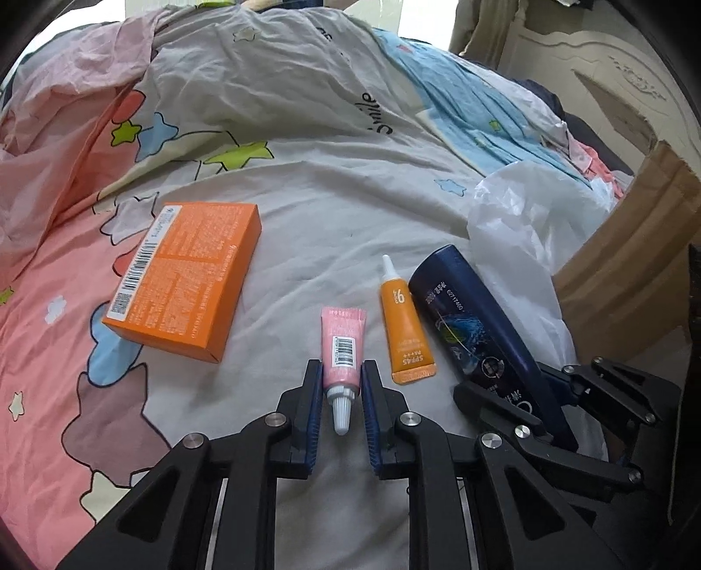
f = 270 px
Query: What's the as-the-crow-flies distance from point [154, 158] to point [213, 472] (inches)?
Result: 11.3 in
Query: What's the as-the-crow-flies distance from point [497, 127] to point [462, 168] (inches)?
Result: 9.2 in
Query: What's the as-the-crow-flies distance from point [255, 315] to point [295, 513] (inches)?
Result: 4.2 in
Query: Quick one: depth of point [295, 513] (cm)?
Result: 9.5 cm
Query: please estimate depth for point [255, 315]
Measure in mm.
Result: 147 mm
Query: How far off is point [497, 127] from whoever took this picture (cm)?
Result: 35.6 cm
